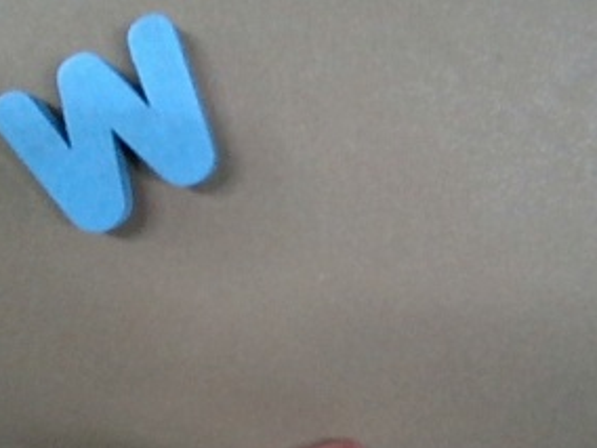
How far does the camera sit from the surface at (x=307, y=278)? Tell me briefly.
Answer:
The distance from the camera to the surface at (x=307, y=278) is 16.4 cm.
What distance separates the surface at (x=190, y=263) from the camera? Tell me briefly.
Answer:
From the lens, the surface at (x=190, y=263) is about 16.4 cm away.
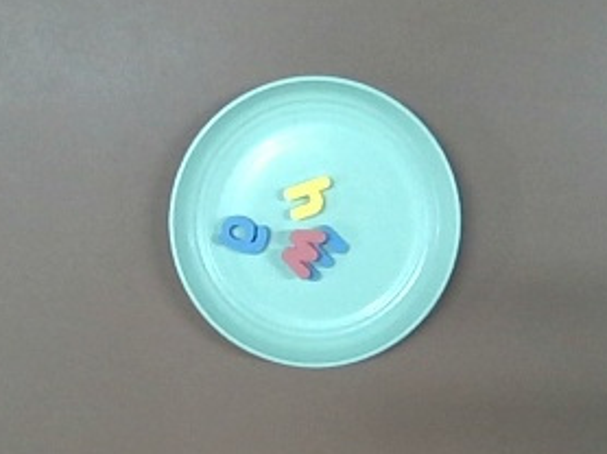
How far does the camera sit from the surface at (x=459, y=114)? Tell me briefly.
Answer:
The distance from the camera to the surface at (x=459, y=114) is 60.2 cm.
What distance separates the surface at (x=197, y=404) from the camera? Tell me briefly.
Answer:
From the lens, the surface at (x=197, y=404) is about 62.2 cm away.
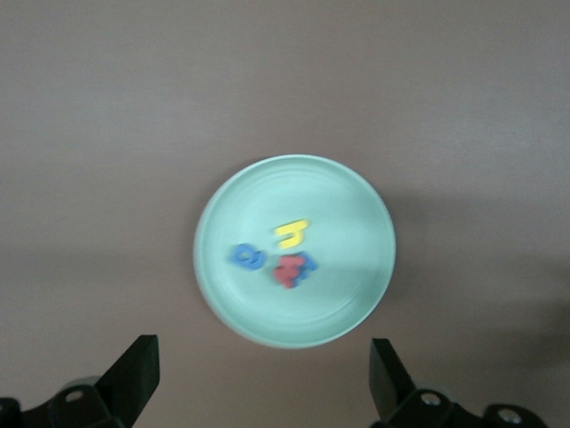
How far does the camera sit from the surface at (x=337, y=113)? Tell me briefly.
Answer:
The distance from the camera to the surface at (x=337, y=113) is 36.7 cm.
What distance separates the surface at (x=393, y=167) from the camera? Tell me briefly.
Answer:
From the lens, the surface at (x=393, y=167) is about 37.8 cm away.
